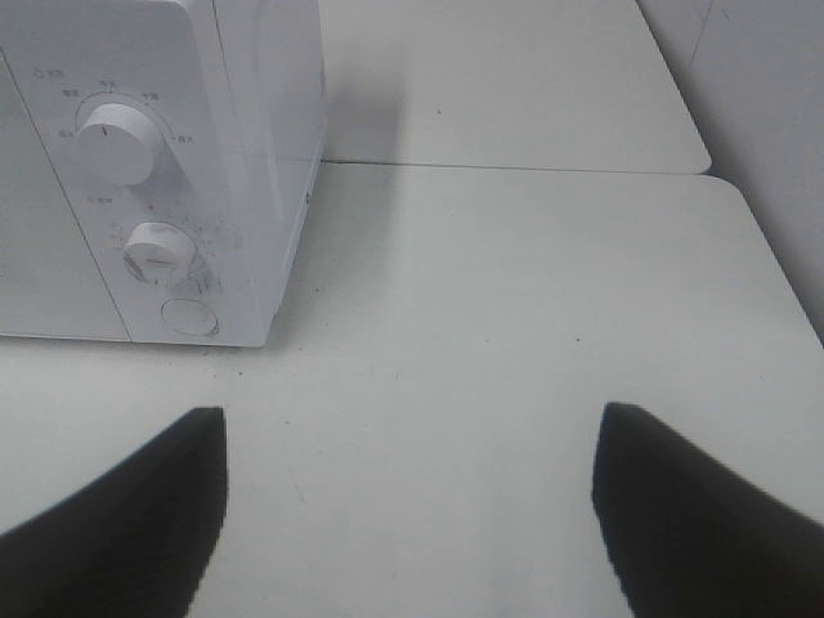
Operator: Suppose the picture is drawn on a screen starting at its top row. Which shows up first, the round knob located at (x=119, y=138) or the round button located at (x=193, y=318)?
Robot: the round knob
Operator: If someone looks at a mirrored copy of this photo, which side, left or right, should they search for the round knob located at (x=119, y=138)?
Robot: right
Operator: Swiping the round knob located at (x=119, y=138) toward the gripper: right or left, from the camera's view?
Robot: right
